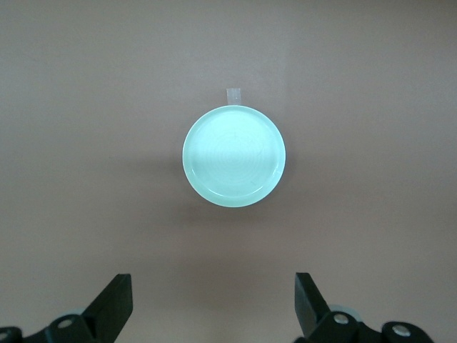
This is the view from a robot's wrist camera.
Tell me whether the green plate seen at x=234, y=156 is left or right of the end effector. right
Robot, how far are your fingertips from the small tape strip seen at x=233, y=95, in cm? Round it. 38 centimetres
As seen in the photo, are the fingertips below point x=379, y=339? no
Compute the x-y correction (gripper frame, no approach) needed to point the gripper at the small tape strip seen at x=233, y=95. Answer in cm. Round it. 2 centimetres right, then 17 centimetres up
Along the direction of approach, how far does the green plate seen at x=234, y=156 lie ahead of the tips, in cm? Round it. 35 centimetres
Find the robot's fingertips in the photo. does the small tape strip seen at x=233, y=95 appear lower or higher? higher
